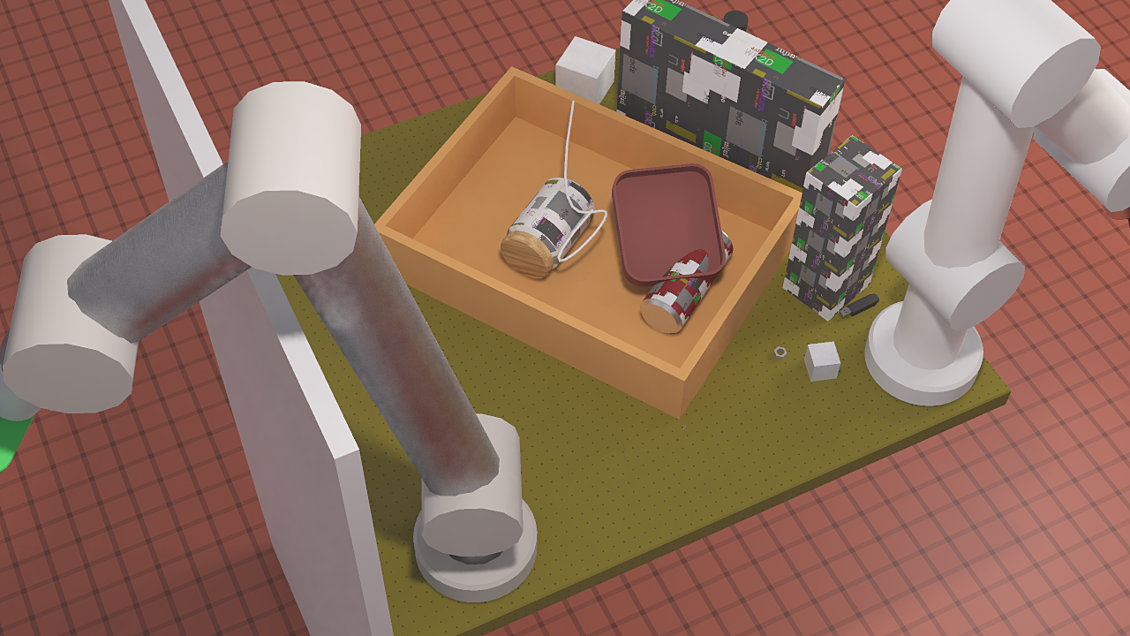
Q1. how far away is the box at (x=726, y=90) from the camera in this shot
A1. 1.77 metres

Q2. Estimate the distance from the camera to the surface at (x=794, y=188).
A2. 1.81 metres

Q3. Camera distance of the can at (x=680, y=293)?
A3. 1.71 metres

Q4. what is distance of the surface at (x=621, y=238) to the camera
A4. 1.73 metres

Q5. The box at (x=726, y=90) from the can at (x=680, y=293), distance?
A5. 0.25 metres

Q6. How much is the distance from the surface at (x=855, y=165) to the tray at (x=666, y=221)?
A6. 0.23 metres

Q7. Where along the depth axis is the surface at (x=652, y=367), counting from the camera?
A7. 1.63 metres

